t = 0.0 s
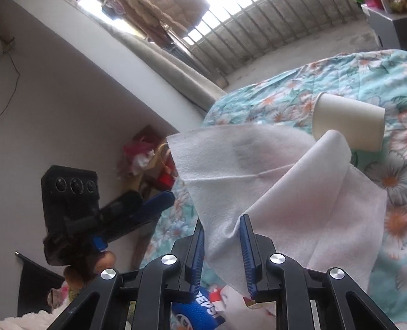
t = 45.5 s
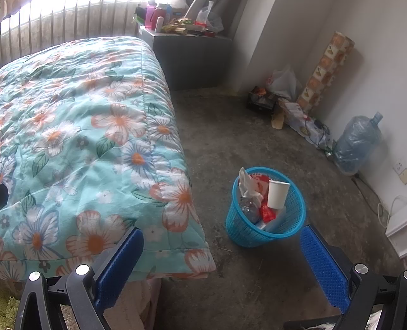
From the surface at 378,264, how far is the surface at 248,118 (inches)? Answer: roughly 52.0 inches
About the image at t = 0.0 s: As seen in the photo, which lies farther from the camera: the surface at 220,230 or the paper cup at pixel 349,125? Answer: The paper cup at pixel 349,125, I'd say.
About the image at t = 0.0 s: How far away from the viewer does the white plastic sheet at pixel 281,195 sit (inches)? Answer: Estimated at 5.1 inches.
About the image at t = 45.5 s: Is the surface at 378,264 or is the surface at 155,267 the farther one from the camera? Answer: The surface at 378,264 is deeper.
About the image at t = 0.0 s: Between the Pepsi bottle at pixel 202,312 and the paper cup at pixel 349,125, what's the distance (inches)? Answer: approx 10.6 inches
